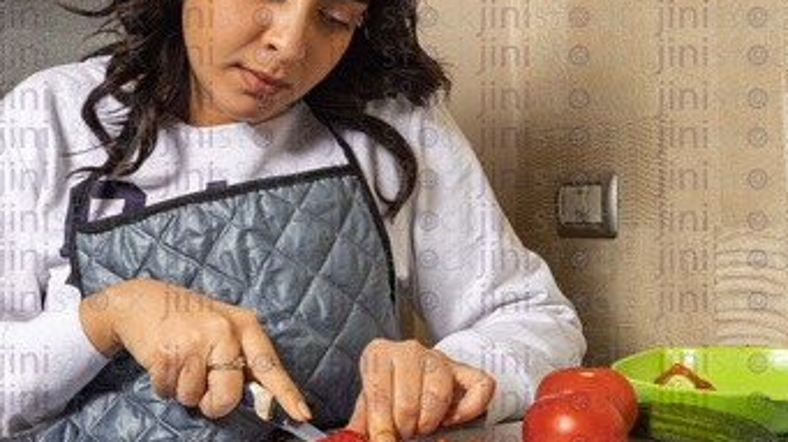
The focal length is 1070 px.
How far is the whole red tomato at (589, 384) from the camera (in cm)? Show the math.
Edge pixels: (539, 382), (638, 415)
Actual size ≈ 8.4 cm
Size in the image = √((638 − 539)² + (415 − 382)²) = 104 px
Depth = focal length × actual size ÷ size in the image = 1070 × 8.4 ÷ 104 = 86.4 cm
